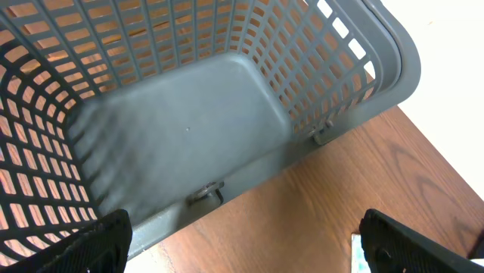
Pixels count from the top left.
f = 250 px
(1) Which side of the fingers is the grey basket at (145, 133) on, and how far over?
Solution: 0.17 m to the left, roughly.
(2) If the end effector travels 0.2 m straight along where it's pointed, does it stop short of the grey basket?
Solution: Yes
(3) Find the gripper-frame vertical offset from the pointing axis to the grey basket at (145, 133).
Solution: It's 0.11 m down.
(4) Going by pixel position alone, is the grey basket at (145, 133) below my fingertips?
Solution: No.
